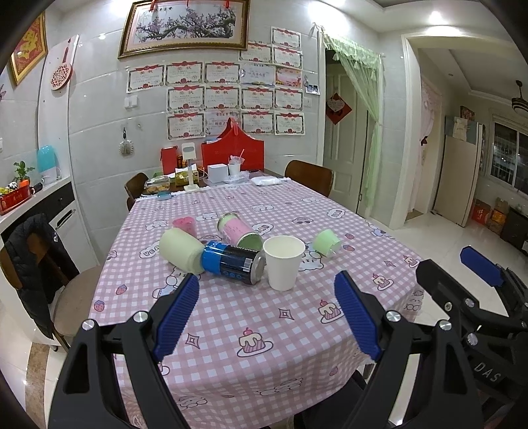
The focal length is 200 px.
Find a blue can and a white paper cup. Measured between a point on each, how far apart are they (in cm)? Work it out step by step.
Blue can: at (241, 264), depth ≈ 35.8 cm
White paper cup: at (284, 250), depth ≈ 37.9 cm
Difference across the image ≈ 8.3 cm
Depth difference = 37.9 − 35.8 = 2.1 cm
Distance = √(difference across the image² + depth difference²) = √(8.3² + 2.1²) = 8.6 cm
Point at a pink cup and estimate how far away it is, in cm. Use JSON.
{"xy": [185, 224], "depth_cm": 47.3}
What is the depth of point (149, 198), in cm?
84.3
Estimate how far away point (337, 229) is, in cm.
59.5
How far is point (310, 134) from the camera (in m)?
1.651
